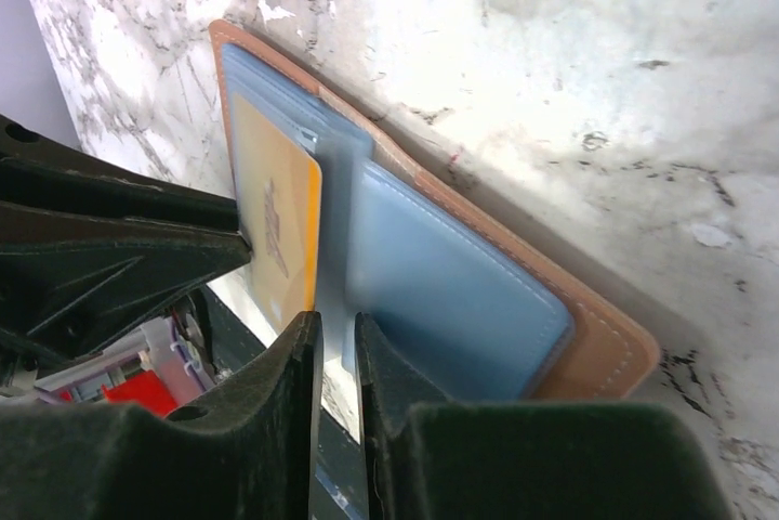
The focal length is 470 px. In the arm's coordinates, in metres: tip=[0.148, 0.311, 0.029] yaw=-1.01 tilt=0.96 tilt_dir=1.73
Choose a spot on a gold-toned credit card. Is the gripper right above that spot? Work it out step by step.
Gold-toned credit card: pixel (276, 172)
Spot straight below the gripper: (346, 318)
Offset right in the image ≈ -0.028 m
Offset up in the image ≈ 0.042 m
Image right, in the arm's axes = (cos(yaw), sin(yaw)) = (cos(-1.01), sin(-1.01)) = (0.532, -0.847)
Image up, in the arm's axes = (-sin(yaw), cos(yaw)) = (0.847, 0.532)
Move = offset right × image right + offset up × image up = -0.028 × (0.532, -0.847) + 0.042 × (0.847, 0.532) = (0.021, 0.046) m
New position = tip + move = (0.148, 0.311) + (0.021, 0.046) = (0.169, 0.357) m
Length of the move = √(0.021² + 0.046²) = 0.051 m
Lined up (within 0.02 m)? 0.051 ≥ 0.02, so no
